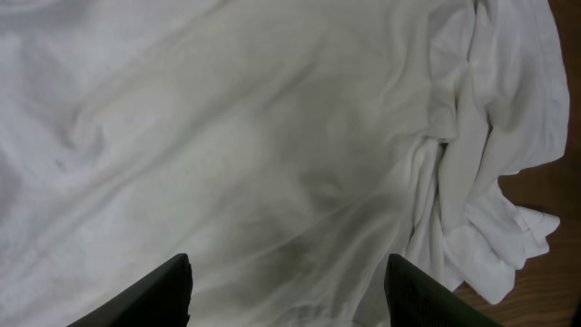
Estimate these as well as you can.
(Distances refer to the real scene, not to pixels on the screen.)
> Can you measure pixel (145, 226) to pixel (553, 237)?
46.3 centimeters
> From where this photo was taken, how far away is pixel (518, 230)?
33.7 centimeters
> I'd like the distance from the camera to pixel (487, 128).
28.7 centimeters
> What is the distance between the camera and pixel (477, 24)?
25.7 centimeters
